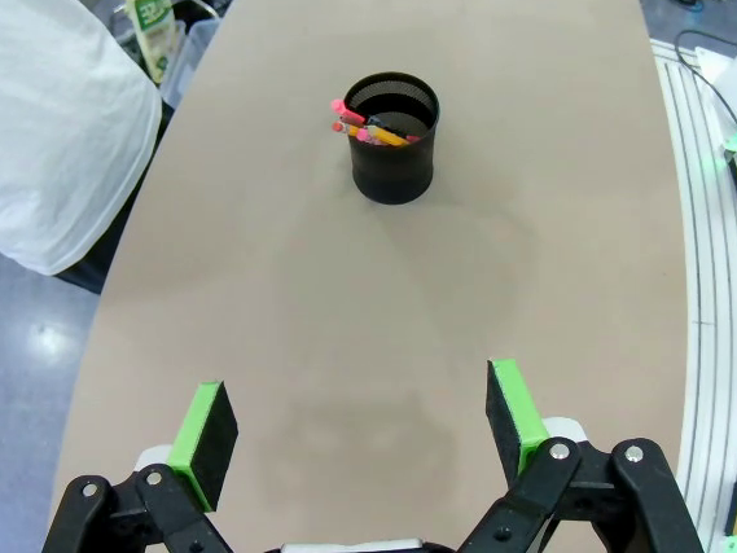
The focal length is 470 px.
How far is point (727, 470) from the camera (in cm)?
42.4
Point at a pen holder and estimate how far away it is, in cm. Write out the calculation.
Pixel: (391, 176)
Edge pixels: (391, 73), (391, 203)
Size in the image = 203 - 73 = 130 px
Physical size ≈ 12.5 cm
Distance from the camera = focal length · physical size / size in the image = 470 · 12.5 / 130 = 45.2 cm
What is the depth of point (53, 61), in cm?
45.8
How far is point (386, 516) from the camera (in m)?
0.355
